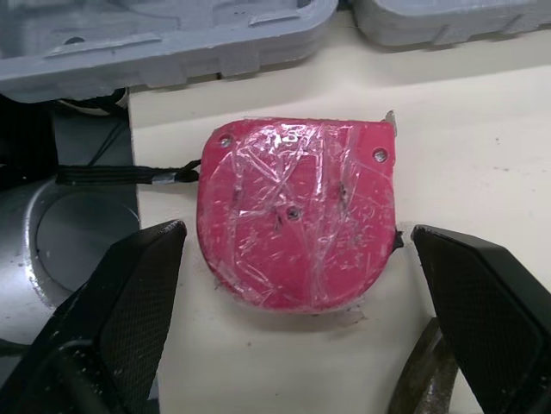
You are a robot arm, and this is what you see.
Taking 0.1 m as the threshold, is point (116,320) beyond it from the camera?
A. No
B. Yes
A
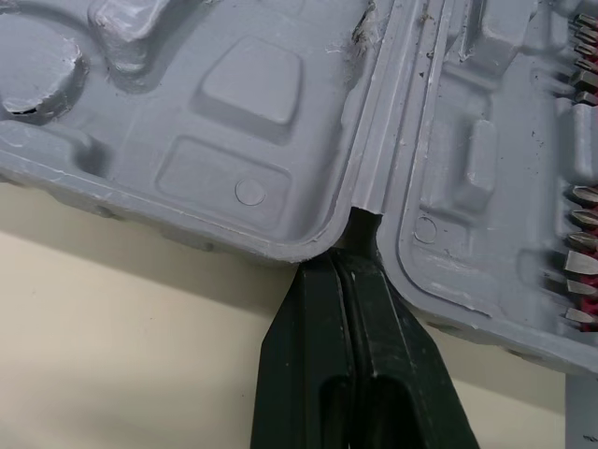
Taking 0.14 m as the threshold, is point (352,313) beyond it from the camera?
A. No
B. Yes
A
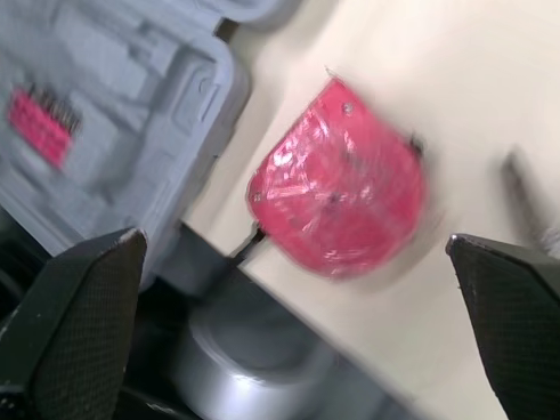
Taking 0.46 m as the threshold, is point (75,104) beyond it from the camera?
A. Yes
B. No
B
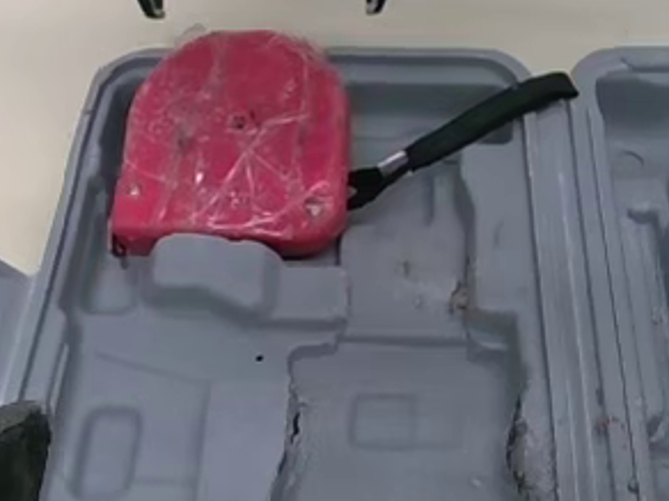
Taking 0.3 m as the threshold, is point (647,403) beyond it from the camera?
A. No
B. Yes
A
